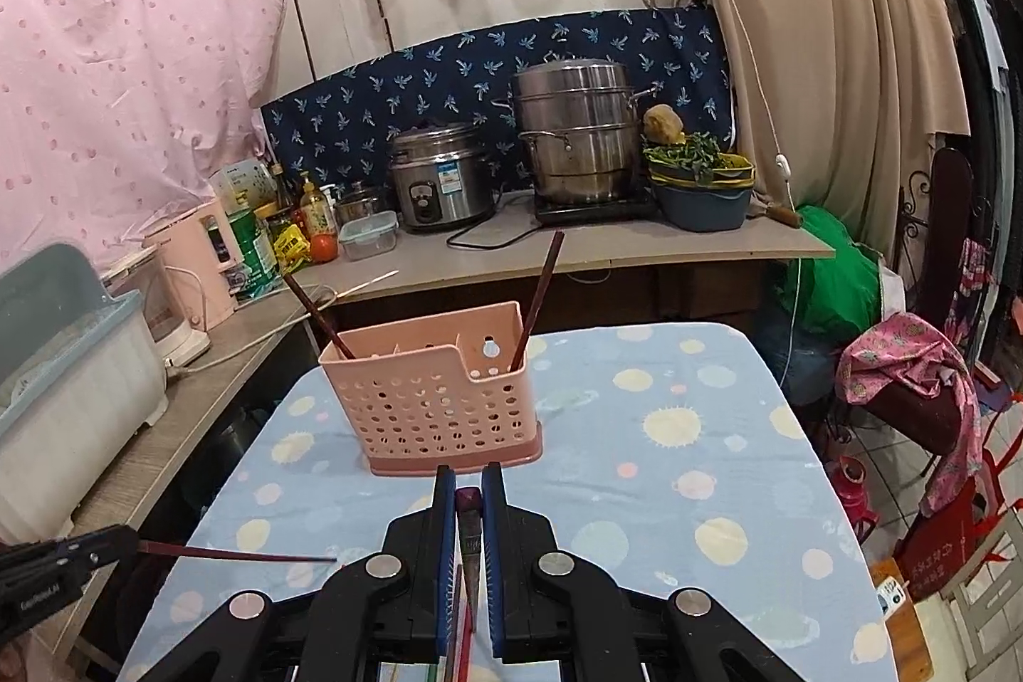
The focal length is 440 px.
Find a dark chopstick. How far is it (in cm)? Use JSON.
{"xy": [539, 299], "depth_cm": 38.4}
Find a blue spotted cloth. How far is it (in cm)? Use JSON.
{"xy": [330, 128], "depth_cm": 119.1}
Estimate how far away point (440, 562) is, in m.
0.082
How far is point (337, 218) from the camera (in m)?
1.217
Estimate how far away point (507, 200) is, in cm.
122.0
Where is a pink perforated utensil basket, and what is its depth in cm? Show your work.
Pixel: (429, 395)
Endpoints: (345, 412), (529, 379)
Size in the image = √((529 − 345)² + (412 − 379)²) = 187 px
True size ≈ 17.9 cm
Distance from the camera = focal length × true size ÷ size in the image = 440 × 17.9 ÷ 187 = 42.1 cm
